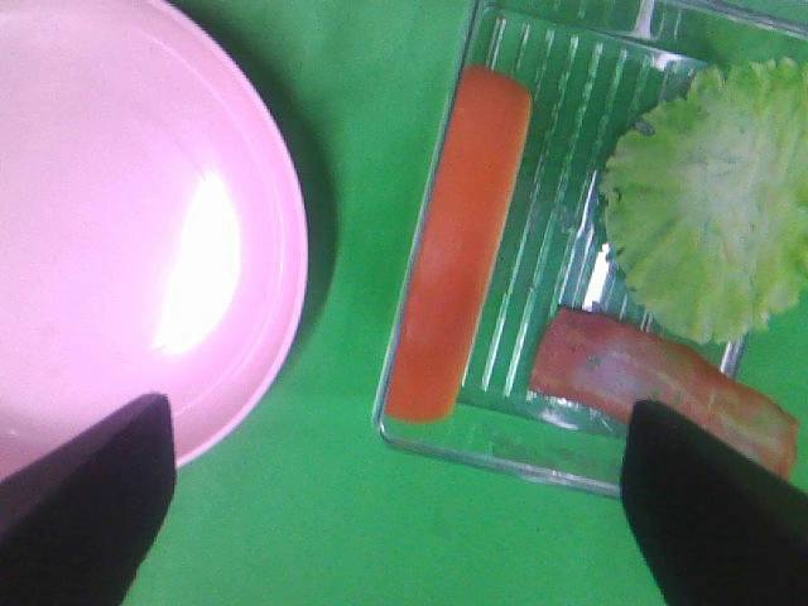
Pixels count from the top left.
Prompt: Would the slice seen at (475, 179) go between two walls 0.3 inches apart? (yes/no)
Response: no

Prompt: Estimate the physical length of the slice seen at (475, 179) from the picture. I need it in inches.
Response: 4 inches

